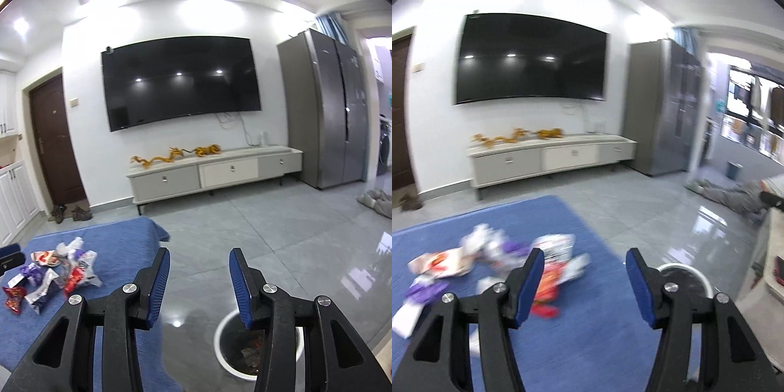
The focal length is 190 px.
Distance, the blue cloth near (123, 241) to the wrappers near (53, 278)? approx. 24.8 cm
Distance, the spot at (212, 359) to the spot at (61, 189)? approx. 289.4 cm
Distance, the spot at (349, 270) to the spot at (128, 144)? approx. 206.4 cm
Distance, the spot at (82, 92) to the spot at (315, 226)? approx. 244.8 cm
